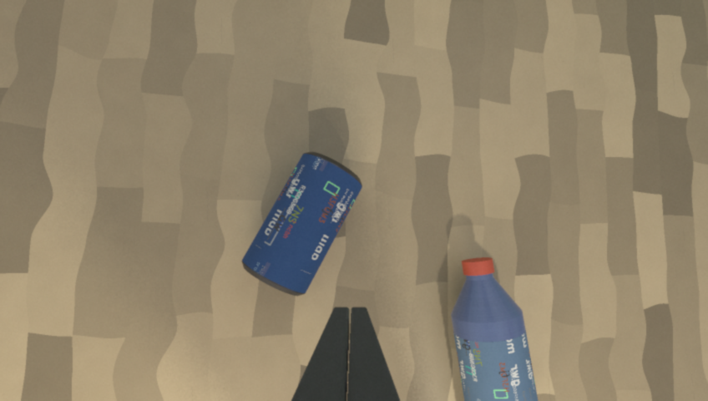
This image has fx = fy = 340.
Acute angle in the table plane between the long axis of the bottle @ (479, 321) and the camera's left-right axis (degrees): 82
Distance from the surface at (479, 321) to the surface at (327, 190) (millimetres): 183
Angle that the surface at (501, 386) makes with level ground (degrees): 22
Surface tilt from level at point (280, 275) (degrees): 9
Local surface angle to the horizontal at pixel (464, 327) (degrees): 66
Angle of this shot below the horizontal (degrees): 80
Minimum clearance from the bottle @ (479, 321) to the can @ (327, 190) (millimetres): 126
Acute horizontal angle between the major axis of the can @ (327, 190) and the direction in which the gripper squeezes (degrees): 62
